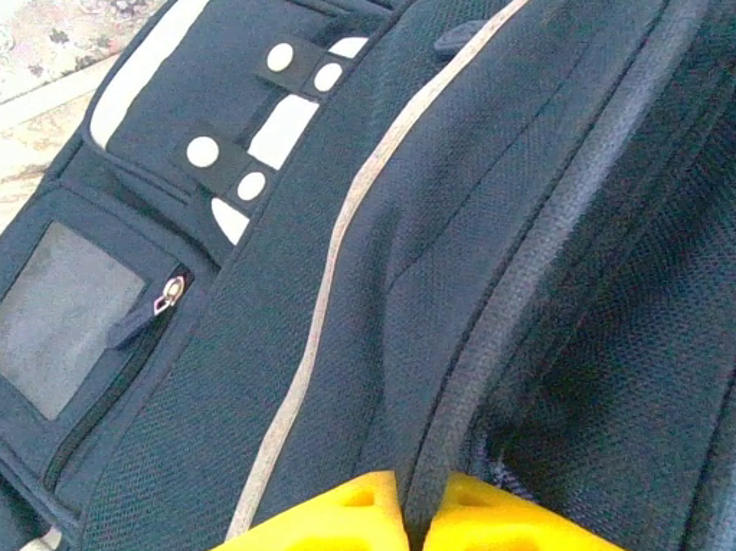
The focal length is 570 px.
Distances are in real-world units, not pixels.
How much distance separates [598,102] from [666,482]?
2.16 inches

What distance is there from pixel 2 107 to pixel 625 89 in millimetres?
476

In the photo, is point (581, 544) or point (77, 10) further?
point (77, 10)

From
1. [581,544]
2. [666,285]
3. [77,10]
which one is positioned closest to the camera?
[581,544]

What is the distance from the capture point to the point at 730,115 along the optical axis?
8.9 centimetres

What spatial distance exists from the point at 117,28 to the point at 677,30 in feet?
1.52

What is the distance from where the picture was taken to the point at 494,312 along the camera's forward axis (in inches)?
2.96

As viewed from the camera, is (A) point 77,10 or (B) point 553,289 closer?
(B) point 553,289

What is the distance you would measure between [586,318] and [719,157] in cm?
3.3

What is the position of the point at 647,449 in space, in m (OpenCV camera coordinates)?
(0.041, 0.025, 0.079)

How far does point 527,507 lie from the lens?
7.4 cm

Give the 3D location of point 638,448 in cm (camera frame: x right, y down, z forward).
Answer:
(4.0, 2.5, 8.0)

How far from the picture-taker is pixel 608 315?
0.292ft

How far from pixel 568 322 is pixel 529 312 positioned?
15mm

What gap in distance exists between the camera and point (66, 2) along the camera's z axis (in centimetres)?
41.2

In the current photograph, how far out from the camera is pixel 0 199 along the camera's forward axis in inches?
15.89

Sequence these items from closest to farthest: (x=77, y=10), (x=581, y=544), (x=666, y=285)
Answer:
1. (x=581, y=544)
2. (x=666, y=285)
3. (x=77, y=10)

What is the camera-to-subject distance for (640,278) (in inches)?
3.47

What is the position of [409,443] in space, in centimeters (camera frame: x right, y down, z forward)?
(0.6, 2.4, 7.8)

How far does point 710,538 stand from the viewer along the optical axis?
70 mm

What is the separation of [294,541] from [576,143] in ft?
0.21

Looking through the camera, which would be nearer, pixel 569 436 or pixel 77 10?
pixel 569 436

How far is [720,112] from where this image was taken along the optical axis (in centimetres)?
8.9
